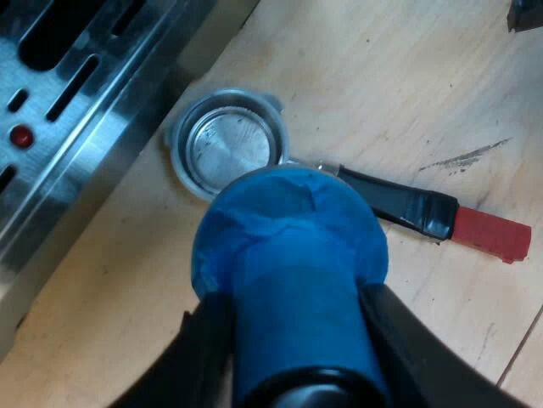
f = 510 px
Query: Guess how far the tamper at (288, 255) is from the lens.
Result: Around 10.8 cm.
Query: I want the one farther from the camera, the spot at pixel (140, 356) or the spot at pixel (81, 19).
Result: The spot at pixel (140, 356).
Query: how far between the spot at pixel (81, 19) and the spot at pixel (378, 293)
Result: Around 20.1 cm.
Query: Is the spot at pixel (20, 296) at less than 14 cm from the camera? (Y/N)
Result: N.
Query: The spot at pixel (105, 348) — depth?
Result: Around 28.0 cm.
